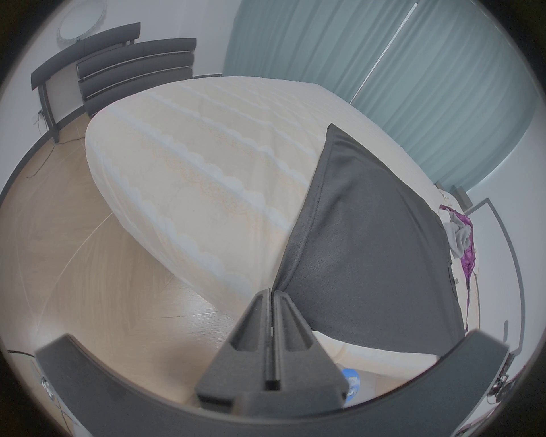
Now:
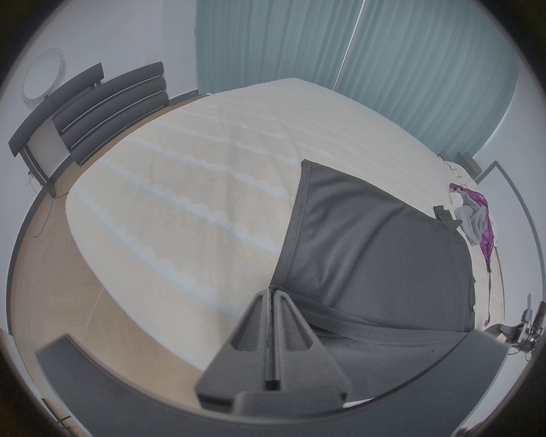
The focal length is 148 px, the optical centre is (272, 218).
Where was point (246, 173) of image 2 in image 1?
[286, 133]
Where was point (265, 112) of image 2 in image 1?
[296, 101]
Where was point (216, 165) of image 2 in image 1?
[261, 121]
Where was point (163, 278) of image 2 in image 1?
[209, 179]
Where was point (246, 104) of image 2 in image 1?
[281, 91]
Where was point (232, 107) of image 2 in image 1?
[269, 90]
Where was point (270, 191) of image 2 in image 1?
[304, 150]
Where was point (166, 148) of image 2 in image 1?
[215, 99]
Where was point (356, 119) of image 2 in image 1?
[368, 130]
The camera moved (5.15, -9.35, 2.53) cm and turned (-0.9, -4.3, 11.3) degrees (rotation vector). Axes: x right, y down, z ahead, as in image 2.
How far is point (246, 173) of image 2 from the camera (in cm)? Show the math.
Same point in image 1: (286, 133)
Lens distortion: too large to triangulate
Depth: about 21.5 cm
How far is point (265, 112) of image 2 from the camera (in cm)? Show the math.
Same point in image 1: (296, 101)
Lens distortion: too large to triangulate
Depth: about 35.4 cm
